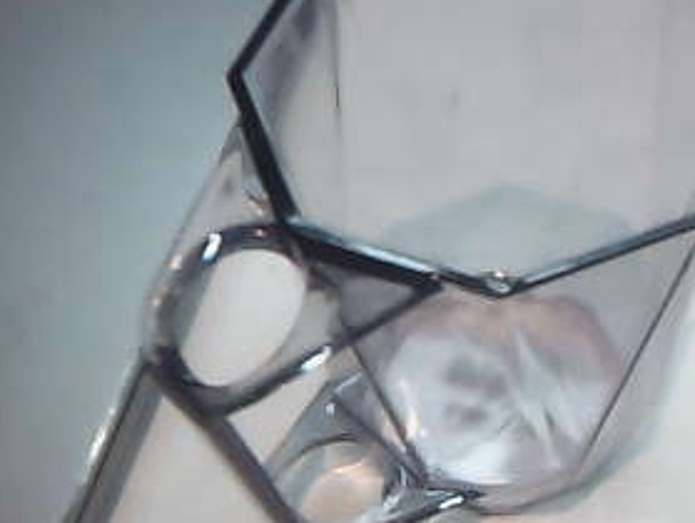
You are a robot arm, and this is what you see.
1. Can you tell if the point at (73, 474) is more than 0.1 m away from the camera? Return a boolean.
True
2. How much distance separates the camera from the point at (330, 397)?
0.260 m
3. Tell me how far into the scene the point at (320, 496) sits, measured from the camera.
0.247 m
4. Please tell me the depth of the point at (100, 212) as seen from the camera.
0.272 m
